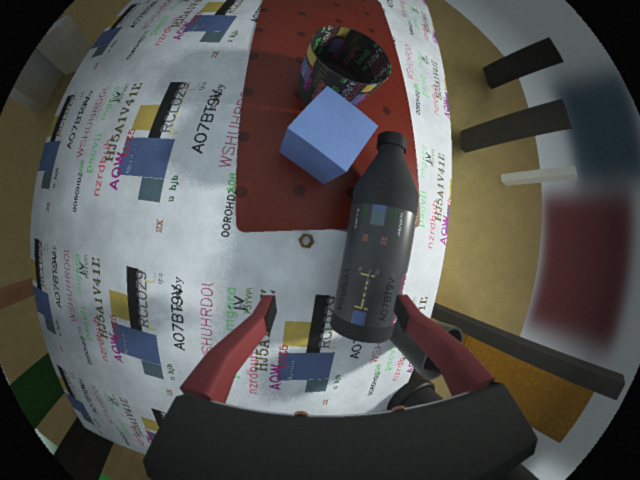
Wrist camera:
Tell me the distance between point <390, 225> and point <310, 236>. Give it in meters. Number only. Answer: 0.075
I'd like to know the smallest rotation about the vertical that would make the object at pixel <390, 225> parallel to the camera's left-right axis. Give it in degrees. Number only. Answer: 80
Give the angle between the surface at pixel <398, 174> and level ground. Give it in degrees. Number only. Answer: 29
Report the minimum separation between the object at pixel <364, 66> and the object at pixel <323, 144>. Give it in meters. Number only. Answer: 0.005
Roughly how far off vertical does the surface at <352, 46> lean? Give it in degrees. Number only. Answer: 2
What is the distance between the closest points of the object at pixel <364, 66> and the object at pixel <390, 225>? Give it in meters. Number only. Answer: 0.038
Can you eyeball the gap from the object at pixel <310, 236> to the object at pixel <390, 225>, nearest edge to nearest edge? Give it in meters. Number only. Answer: 0.028
